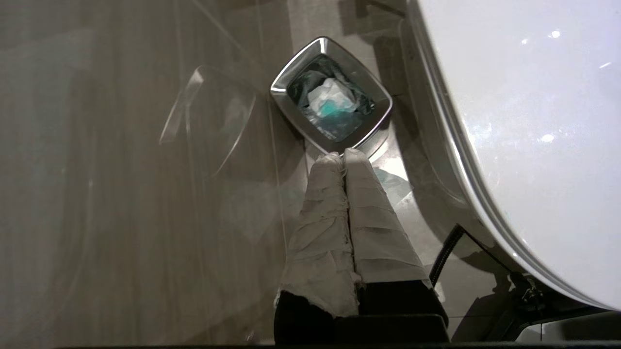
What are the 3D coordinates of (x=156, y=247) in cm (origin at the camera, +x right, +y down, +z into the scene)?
(-17.6, 8.0, 35.5)

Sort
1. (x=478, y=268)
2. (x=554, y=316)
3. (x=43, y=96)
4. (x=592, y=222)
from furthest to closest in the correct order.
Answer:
(x=478, y=268)
(x=554, y=316)
(x=592, y=222)
(x=43, y=96)

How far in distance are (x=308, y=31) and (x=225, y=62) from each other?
1.431ft

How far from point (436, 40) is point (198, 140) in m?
0.362

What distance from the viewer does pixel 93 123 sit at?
11.83 inches

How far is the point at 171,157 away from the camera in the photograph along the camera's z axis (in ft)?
1.326

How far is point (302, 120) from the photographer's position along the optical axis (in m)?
0.612

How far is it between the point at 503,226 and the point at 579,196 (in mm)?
96

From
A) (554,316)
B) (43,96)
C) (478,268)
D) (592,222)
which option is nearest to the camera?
(43,96)

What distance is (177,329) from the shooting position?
13.96 inches

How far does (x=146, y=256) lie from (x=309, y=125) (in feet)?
1.232

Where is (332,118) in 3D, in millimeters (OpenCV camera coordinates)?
(43, -126, 671)

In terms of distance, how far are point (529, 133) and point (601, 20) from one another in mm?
157

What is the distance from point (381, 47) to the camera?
0.864 meters

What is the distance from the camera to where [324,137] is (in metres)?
0.613

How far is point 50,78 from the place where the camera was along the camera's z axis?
268 mm

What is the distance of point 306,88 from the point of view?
696mm

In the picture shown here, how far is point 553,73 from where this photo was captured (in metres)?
0.390

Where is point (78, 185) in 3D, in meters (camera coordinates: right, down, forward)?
(-0.207, 0.008, 0.277)

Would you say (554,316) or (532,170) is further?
(554,316)

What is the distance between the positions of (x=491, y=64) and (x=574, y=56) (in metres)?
0.095

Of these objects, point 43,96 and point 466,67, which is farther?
point 466,67
